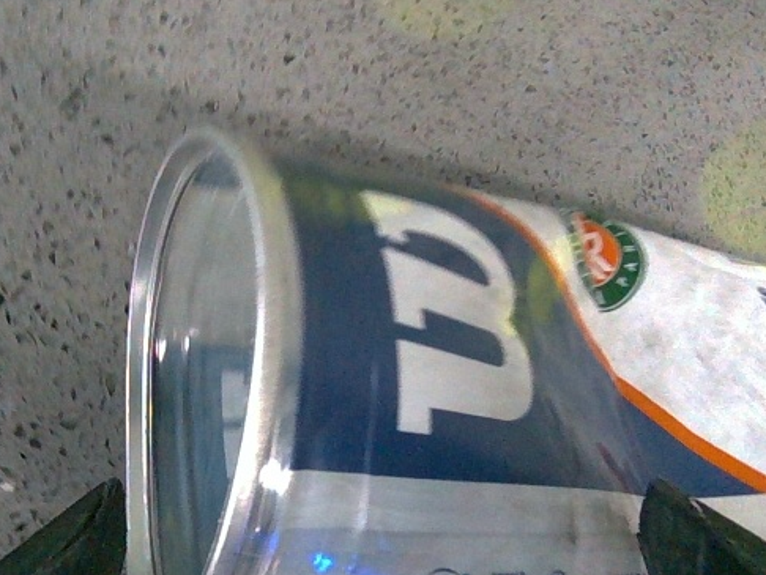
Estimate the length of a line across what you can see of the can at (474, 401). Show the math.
Real size ≈ 11.1 cm
Edges: (128, 393), (685, 407)
Apparent size = √((685 - 128)² + (407 - 393)²) = 557 px
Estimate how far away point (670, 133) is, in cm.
22.4
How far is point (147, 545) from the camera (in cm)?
12.2
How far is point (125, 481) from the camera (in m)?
0.125
